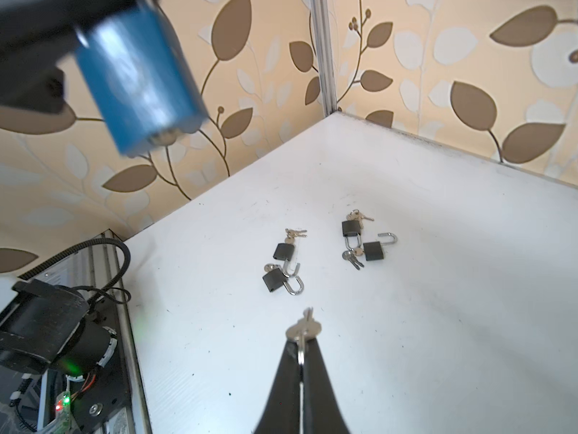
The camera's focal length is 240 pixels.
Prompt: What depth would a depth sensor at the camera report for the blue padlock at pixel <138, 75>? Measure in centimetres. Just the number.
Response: 5.8

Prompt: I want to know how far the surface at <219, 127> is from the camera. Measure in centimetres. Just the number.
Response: 66.5

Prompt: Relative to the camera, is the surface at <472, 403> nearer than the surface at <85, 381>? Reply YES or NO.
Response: YES

